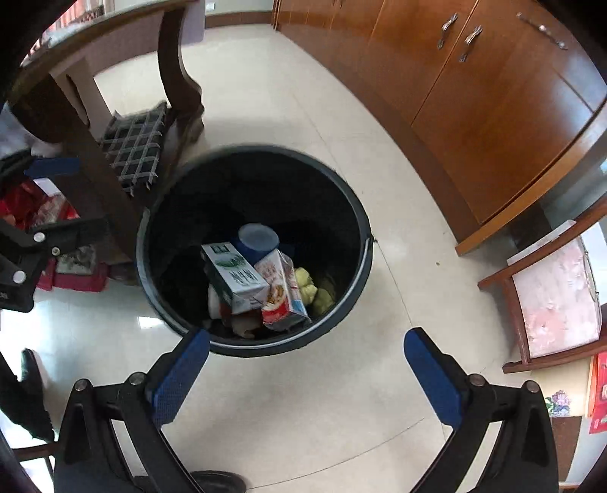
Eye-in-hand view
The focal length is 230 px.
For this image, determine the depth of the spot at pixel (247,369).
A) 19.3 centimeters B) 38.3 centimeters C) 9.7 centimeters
B
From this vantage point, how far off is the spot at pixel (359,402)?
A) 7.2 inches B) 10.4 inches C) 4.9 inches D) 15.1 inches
D
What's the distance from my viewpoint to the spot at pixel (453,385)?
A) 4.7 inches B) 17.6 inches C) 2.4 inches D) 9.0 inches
C
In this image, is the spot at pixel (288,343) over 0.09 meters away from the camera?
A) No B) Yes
B
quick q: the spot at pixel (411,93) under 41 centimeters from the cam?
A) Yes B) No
B
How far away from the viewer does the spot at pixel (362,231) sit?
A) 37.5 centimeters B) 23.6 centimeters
B
